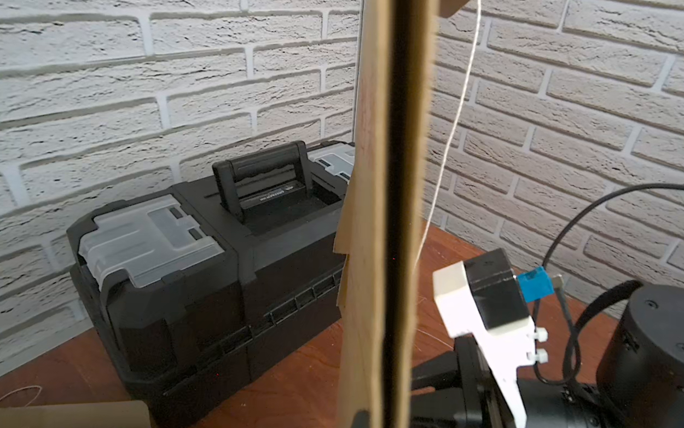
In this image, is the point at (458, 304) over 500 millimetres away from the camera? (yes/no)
No

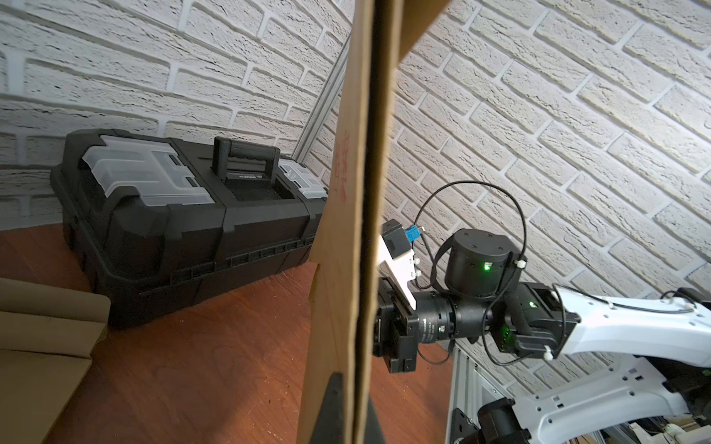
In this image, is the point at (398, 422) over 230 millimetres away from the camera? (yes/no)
Yes

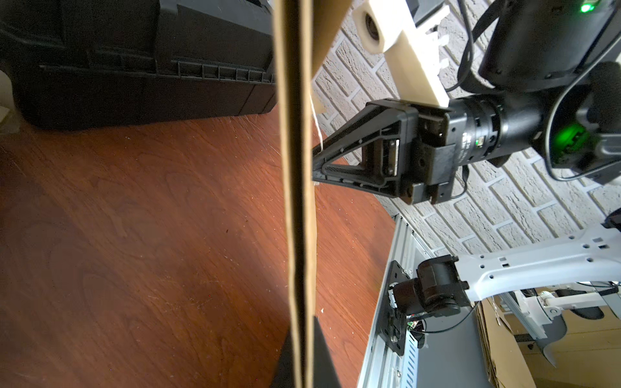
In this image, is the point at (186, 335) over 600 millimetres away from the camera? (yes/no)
No

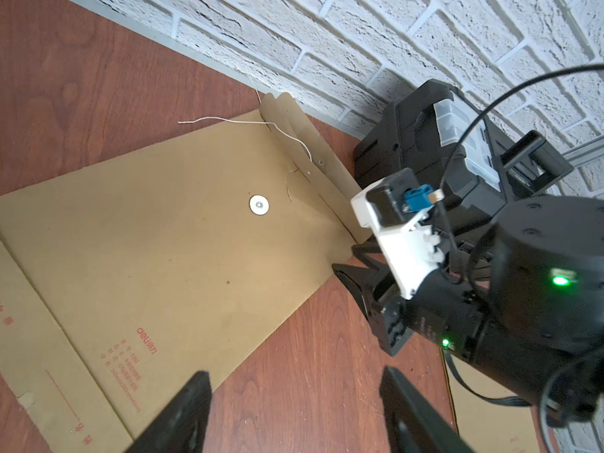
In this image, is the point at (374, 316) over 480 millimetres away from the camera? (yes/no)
No

